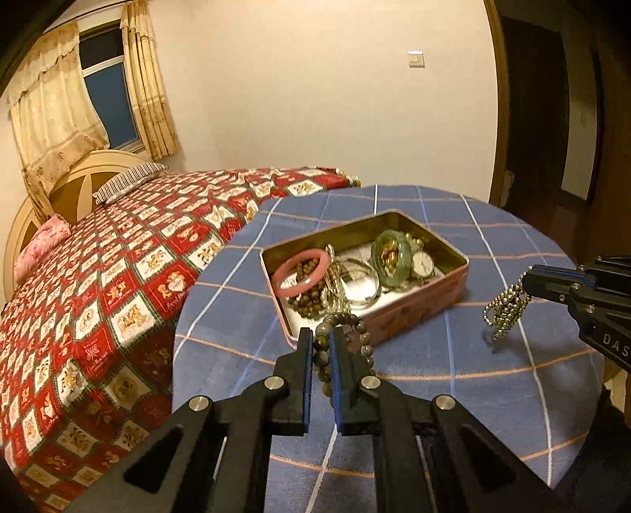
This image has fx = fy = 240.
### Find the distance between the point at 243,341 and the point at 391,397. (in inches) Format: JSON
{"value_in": 7.8}

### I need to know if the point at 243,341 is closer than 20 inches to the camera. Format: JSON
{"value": true}

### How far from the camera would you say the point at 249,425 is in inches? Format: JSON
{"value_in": 2.2}

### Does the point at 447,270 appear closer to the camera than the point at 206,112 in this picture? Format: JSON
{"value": true}

